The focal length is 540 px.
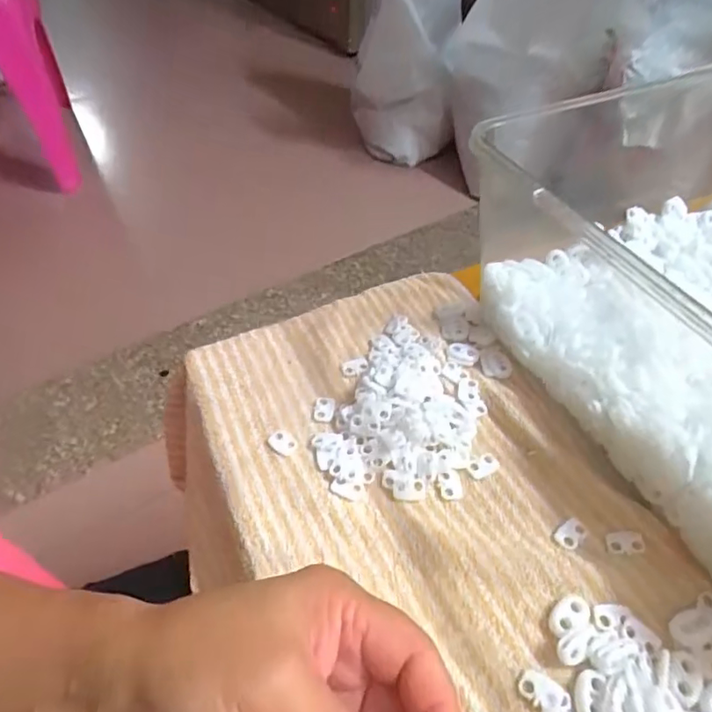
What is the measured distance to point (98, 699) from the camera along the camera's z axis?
182 mm

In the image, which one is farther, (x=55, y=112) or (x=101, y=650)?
(x=55, y=112)

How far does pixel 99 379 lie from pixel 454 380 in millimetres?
878

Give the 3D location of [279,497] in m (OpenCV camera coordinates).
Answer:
(-0.044, 0.081, 0.308)

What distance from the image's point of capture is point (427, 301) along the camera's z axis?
419 millimetres

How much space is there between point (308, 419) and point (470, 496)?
110mm

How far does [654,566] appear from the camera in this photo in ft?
0.918

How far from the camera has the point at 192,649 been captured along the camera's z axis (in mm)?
172

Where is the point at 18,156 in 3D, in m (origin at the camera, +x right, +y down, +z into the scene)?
(-0.962, -0.567, 1.536)

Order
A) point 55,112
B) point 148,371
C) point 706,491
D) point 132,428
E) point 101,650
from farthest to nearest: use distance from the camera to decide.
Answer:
1. point 55,112
2. point 148,371
3. point 132,428
4. point 706,491
5. point 101,650

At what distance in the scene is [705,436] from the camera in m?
0.265

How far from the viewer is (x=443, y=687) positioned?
0.580ft

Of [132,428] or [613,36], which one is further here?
[613,36]

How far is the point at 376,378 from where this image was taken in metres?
0.351

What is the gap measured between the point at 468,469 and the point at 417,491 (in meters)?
0.035

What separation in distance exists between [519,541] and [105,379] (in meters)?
0.939

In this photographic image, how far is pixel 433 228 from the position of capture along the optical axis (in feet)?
4.481

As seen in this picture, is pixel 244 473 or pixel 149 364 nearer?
pixel 244 473

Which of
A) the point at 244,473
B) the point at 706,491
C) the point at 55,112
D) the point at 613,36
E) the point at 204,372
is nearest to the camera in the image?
the point at 706,491

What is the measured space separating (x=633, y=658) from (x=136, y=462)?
2.662 feet

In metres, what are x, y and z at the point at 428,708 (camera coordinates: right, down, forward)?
(0.023, 0.114, 0.174)

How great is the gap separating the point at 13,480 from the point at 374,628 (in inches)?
35.53

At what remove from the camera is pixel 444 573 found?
282 millimetres
